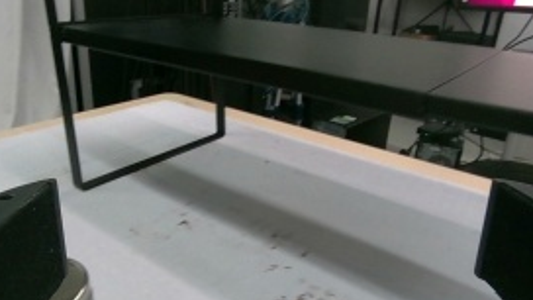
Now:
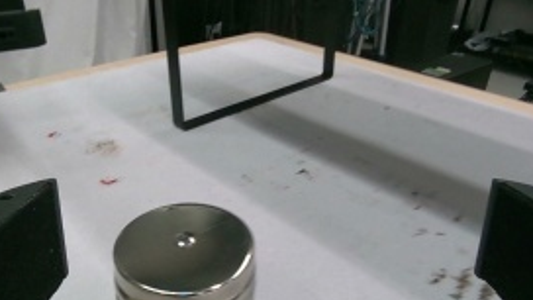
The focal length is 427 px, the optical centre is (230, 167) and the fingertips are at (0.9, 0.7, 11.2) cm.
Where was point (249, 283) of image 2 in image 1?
out of view
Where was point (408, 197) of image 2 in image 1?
[268, 239]
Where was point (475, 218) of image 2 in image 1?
[319, 253]
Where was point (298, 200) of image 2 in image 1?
[175, 248]
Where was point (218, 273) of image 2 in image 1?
out of view
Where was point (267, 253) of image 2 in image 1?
[141, 295]
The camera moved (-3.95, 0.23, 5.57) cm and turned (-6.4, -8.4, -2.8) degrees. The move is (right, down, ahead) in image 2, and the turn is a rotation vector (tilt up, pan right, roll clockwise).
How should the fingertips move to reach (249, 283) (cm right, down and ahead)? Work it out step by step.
Same point in image 1: out of view, so can't triangulate
Estimated depth ≈ 12.0 cm
Right of the camera = (x − centre x) × depth / focal length = (249 − 230) × 12.0 / 427 = 0.5 cm
Down from the camera = (y − centre y) × depth / focal length = (283 − 167) × 12.0 / 427 = 3.3 cm
From the fingertips = (right, down, depth) − fingertips = (0.5, 3.3, 12.0) − (0.9, 0.7, 11.2) = (-0.4, 2.6, 0.8) cm
Would the fingertips close on that exact spot? no
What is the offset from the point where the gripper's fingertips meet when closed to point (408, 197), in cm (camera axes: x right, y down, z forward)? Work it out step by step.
Same point in image 1: (268, 239)
Lens distortion: small
Corrected for the turn = (268, 239) rotated by (6.4, 8.4, 2.8) degrees = (329, 195)
Parallax in x = 329 − 408 = -79 px
Pixels from centre = 329 − 230 = 99 px
Depth = (focal length × move right − pixels from centre × move ahead) / parallax = (427 × (-3.95) − 99 × 5.57) / (-79) = (-1686.65 − 551.43) / (-79) = -2238.08 / (-79) = 28.3 cm
Right of the camera = (x − centre x) × depth / focal length = (408 − 230) × 28.3 / 427 = 11.8 cm
Down from the camera = (y − centre y) × depth / focal length = (197 − 167) × 28.3 / 427 = 2.0 cm
From the fingertips = (right, down, depth) − fingertips = (11.8, 2.0, 28.3) − (0.9, 0.7, 11.2) = (10.9, 1.3, 17.1) cm
Would the fingertips close on that exact spot? no
